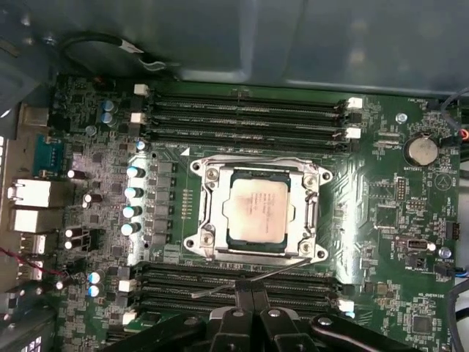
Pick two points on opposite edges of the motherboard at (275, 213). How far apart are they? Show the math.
Actual size ≈ 28.7 cm
Endpoints: (63, 213), (456, 213)
Size in the image = 456 − 63 = 393 px
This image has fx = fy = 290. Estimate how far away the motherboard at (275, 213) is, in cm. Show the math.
Distance = focal length × actual size ÷ size in the image = 290 × 28.7 ÷ 393 = 21.2 cm
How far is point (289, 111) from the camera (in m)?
0.211
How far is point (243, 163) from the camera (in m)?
0.210
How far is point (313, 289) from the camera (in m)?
0.204
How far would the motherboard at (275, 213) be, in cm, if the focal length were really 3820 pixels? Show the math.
Distance = focal length × actual size ÷ size in the image = 3820 × 28.7 ÷ 393 = 279.0 cm
